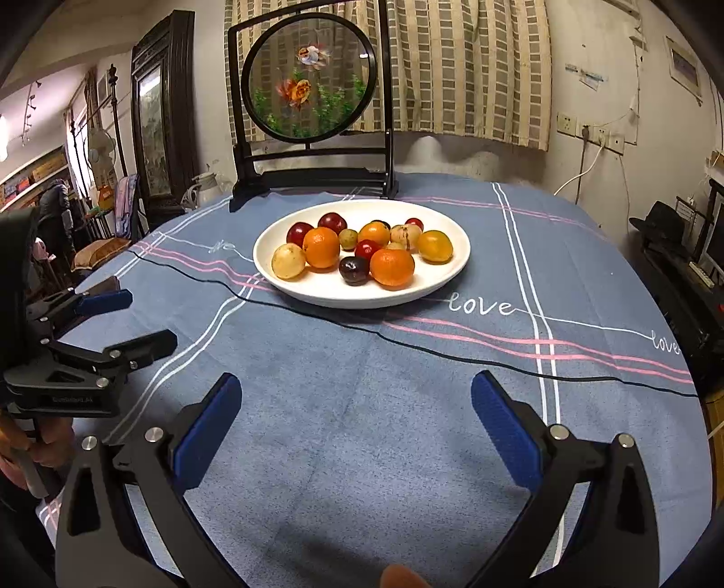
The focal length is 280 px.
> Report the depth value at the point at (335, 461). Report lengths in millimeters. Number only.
149
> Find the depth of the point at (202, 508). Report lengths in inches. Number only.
4.4
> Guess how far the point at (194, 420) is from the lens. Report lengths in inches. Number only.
2.7
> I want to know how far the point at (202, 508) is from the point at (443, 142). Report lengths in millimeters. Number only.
1216
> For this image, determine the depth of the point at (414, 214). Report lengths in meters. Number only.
0.388
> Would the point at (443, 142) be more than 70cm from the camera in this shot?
Yes.
